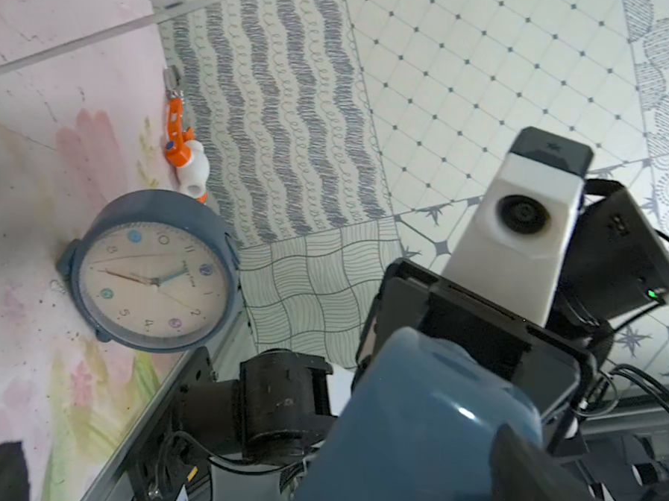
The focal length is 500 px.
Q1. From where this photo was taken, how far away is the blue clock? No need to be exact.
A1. About 38 cm

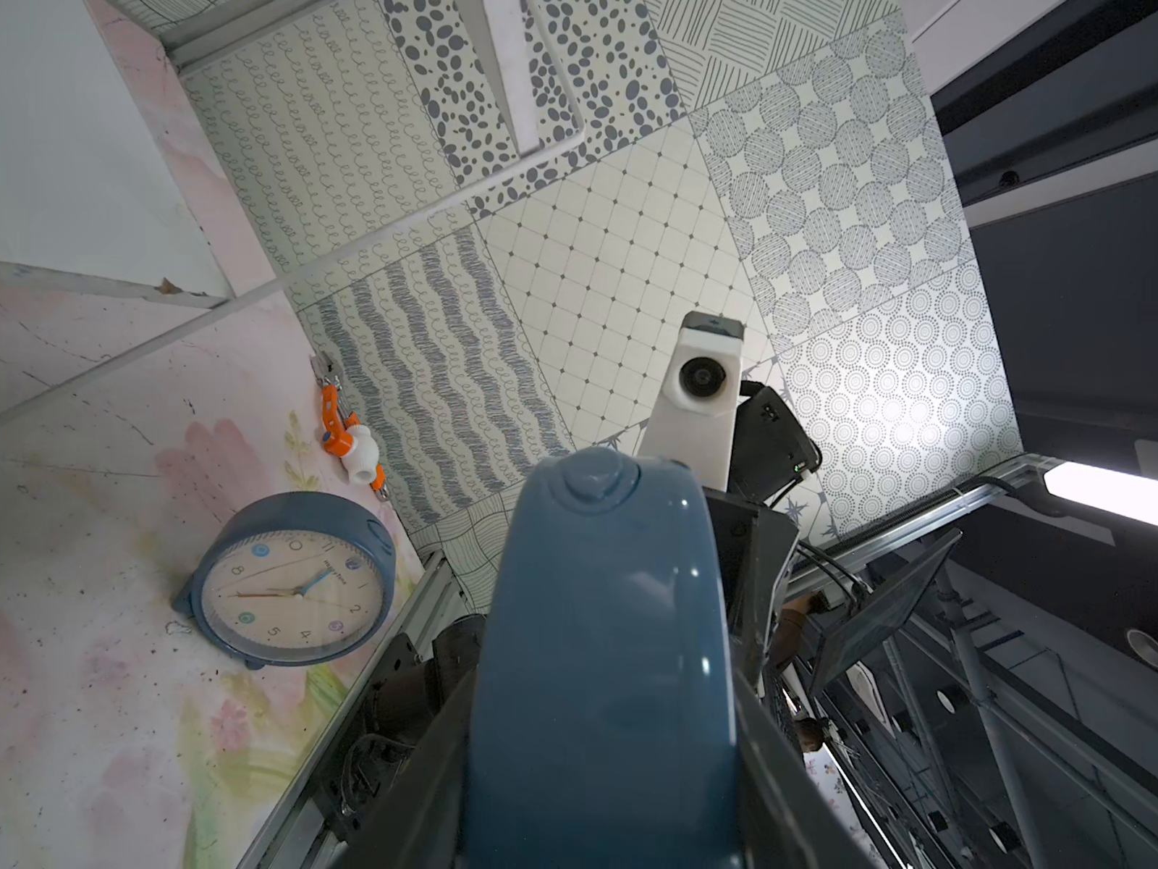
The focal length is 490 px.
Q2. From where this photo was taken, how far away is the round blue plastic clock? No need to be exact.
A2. About 35 cm

